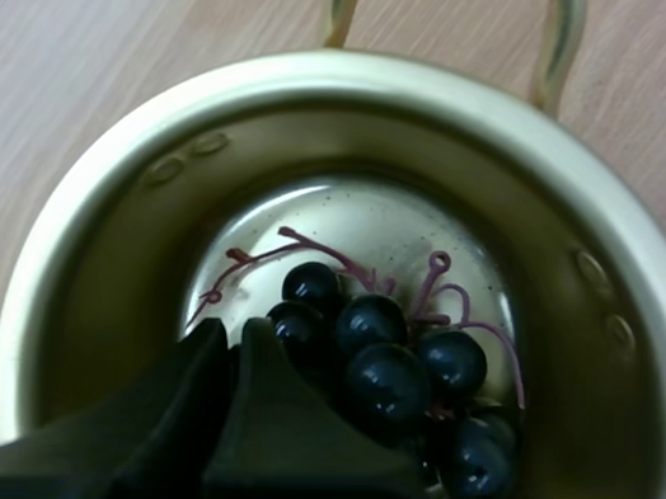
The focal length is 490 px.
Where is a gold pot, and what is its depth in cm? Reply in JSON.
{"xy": [394, 159], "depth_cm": 14.9}
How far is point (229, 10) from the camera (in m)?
0.194
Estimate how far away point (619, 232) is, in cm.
9.5
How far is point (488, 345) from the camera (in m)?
0.164
